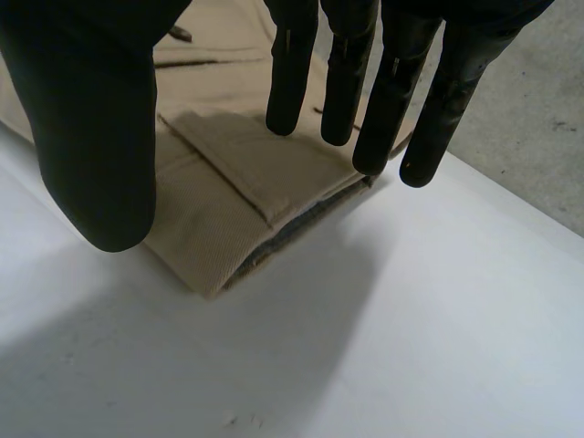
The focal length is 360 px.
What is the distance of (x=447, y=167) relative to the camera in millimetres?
498

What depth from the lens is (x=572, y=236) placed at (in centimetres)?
50.2

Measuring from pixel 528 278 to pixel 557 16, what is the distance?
339 millimetres

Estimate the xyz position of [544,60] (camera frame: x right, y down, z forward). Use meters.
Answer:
(0.338, -0.206, 0.471)

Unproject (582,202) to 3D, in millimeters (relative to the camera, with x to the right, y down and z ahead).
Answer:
(412, -20, 499)

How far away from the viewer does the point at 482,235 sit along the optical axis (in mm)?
401

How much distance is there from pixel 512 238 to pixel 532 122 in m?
0.188

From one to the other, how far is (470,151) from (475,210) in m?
0.146

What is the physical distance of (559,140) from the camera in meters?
0.490

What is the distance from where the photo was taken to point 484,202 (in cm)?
46.7

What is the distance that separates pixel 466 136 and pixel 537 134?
0.089 meters

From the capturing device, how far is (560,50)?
46.1 cm

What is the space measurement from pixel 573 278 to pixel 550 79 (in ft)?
0.860

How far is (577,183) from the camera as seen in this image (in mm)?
496

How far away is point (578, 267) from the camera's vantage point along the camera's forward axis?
44.0 centimetres

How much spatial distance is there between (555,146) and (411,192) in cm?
25.4

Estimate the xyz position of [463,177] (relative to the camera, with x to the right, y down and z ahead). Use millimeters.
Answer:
(241, -53, 495)

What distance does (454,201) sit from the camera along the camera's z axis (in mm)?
435
